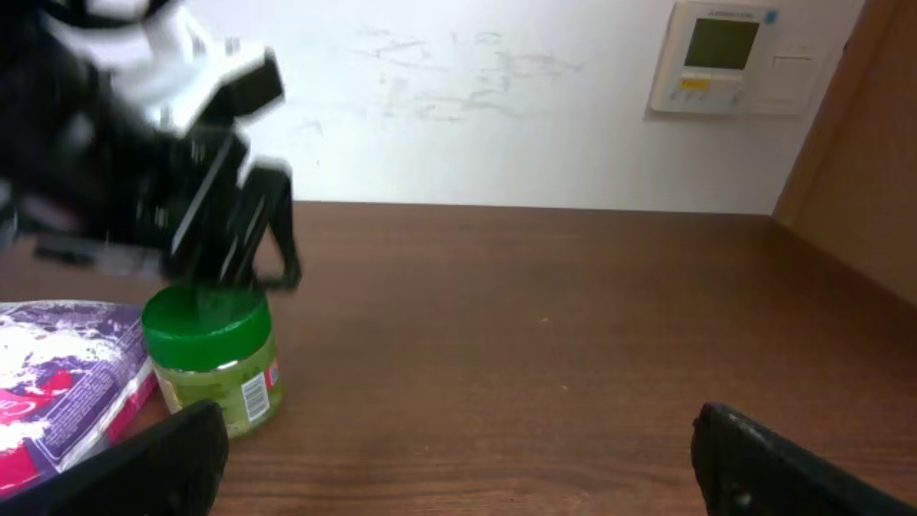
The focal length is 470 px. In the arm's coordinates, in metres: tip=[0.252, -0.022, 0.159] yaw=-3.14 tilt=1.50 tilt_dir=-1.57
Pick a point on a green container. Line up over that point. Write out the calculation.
Green container: at (208, 334)
Where the gripper would land: below the image
Error right in the image ≈ -0.125 m
Error up in the image ≈ 0.125 m
Image right, in the arm's axes = (cos(yaw), sin(yaw)) = (cos(-3.14), sin(-3.14)) = (-1.000, -0.002)
Image up, in the arm's axes = (-sin(yaw), cos(yaw)) = (0.002, -1.000)
Move = error right × image right + error up × image up = -0.125 × (-1.000, -0.002) + 0.125 × (0.002, -1.000) = (0.125, -0.125) m
Goal = tip + move = (0.252, -0.022) + (0.125, -0.125) = (0.377, -0.147) m
Length of the move = √(0.125² + (-0.125)²) = 0.177 m
Lined up already (within 0.02 m)? 0.177 ≥ 0.02, so no
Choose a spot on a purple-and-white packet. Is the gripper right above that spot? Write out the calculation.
Purple-and-white packet: at (78, 379)
Where the gripper would land: below the image
Error right in the image ≈ -0.190 m
Error up in the image ≈ 0.110 m
Image right, in the arm's axes = (cos(yaw), sin(yaw)) = (cos(-3.14), sin(-3.14)) = (-1.000, -0.002)
Image up, in the arm's axes = (-sin(yaw), cos(yaw)) = (0.002, -1.000)
Move = error right × image right + error up × image up = -0.190 × (-1.000, -0.002) + 0.110 × (0.002, -1.000) = (0.190, -0.110) m
Goal = tip + move = (0.252, -0.022) + (0.190, -0.110) = (0.442, -0.132) m
Length of the move = √(0.190² + (-0.110)²) = 0.220 m
Lined up (within 0.02 m)? 0.220 ≥ 0.02, so no
